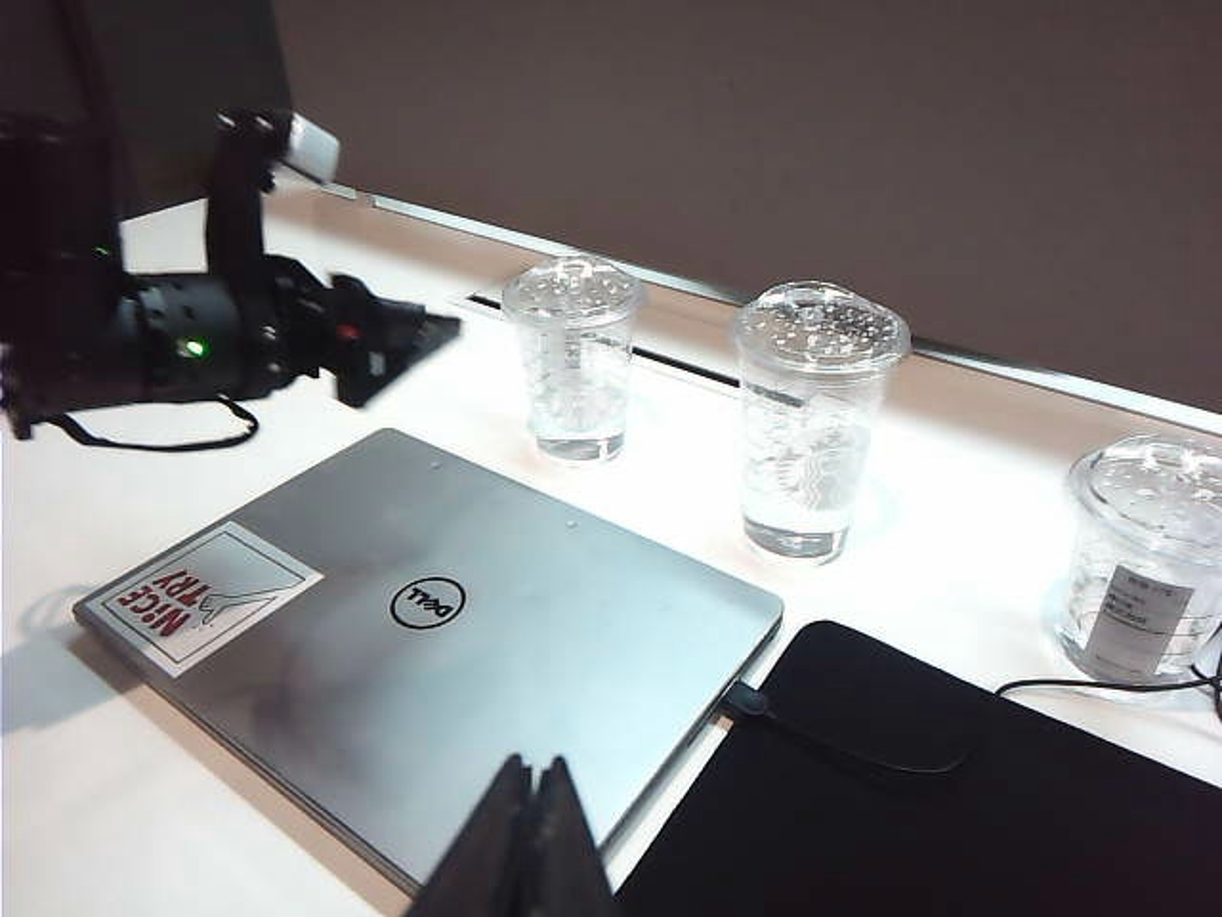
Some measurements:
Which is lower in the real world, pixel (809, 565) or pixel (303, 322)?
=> pixel (809, 565)
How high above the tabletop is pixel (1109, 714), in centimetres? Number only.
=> 0.0
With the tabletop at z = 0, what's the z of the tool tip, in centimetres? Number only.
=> 26.4
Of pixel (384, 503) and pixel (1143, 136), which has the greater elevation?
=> pixel (1143, 136)
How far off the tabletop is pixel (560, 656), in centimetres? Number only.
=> 1.8
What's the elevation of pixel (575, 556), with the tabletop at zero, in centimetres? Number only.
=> 1.9
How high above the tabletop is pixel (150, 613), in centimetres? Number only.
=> 1.9
